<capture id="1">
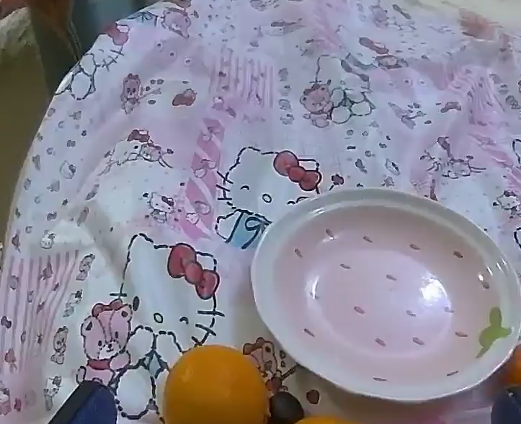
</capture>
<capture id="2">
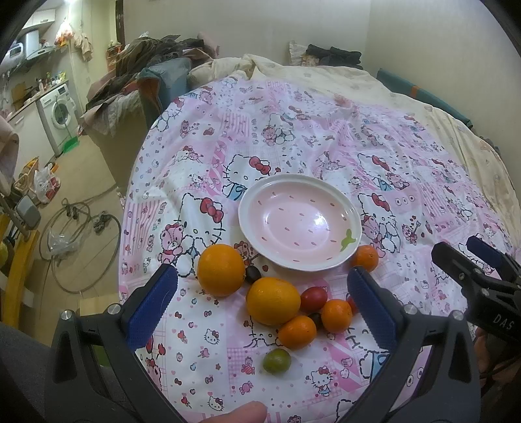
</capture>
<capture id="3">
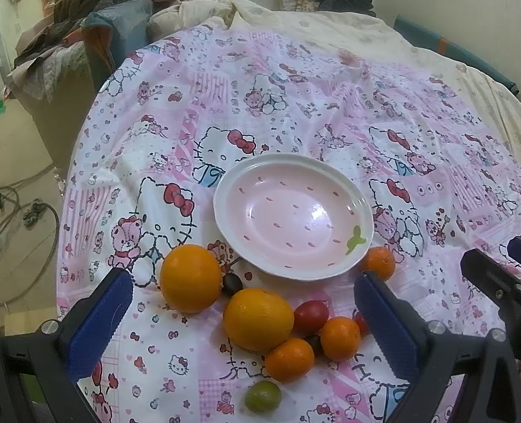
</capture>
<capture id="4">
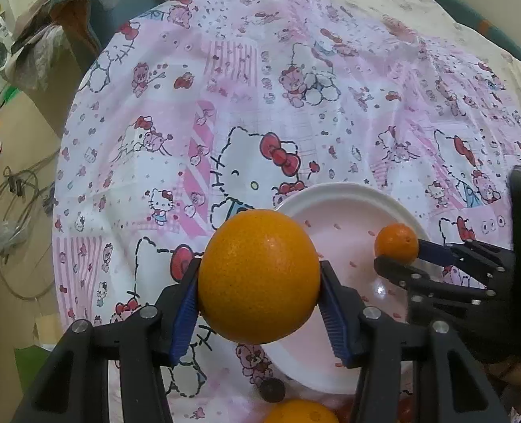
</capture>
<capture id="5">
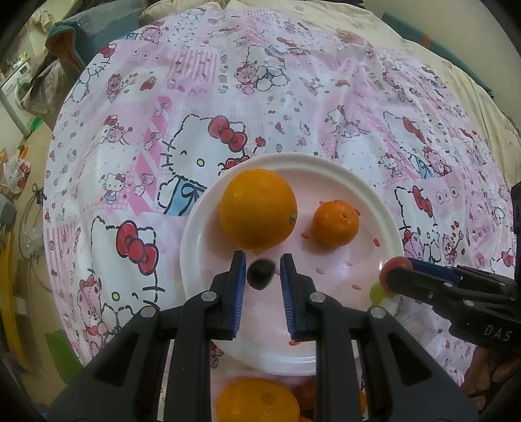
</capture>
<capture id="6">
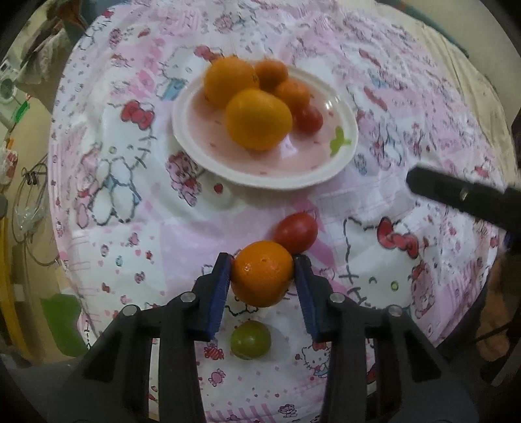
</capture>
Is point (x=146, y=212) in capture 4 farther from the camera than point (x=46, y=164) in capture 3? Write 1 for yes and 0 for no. 0
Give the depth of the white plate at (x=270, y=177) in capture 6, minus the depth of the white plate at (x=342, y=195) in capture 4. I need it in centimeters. -7.3 centimeters.
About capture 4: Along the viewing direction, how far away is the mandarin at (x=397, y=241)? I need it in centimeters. 18.8 centimeters.
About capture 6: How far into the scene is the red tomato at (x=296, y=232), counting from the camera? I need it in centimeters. 15.2 centimeters.
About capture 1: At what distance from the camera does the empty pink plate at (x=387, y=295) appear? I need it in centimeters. 31.7 centimeters.
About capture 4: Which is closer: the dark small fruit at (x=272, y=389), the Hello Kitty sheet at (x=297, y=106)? The dark small fruit.
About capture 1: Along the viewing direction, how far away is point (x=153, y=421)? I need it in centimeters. 23.2 centimeters.
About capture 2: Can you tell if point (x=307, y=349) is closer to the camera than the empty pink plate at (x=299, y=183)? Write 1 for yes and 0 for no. 1
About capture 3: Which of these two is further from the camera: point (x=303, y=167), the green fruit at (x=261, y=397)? Point (x=303, y=167).
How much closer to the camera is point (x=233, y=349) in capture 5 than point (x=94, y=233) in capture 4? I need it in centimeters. 10.1 centimeters.
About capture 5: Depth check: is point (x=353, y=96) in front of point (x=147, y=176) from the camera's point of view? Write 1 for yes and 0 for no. 0
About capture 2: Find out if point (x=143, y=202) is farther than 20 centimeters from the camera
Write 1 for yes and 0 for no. 1
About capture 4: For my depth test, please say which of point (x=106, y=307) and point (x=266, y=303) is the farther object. Point (x=106, y=307).
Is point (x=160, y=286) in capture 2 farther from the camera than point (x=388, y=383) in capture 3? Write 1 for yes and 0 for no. 0
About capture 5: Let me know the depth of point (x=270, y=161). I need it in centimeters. 18.9 centimeters.
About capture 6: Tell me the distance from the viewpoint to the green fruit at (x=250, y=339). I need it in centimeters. 11.7 centimeters.
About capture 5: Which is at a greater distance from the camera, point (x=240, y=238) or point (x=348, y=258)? Point (x=348, y=258).
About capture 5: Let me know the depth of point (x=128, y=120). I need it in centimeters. 19.1 centimeters.
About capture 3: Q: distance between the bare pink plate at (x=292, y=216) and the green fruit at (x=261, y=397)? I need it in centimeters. 21.9 centimeters.
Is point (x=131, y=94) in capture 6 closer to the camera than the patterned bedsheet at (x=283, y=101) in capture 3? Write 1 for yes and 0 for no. 1
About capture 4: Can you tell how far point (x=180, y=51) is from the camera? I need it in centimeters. 29.0 centimeters.
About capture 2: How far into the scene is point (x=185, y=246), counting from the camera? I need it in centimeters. 25.6 centimeters.
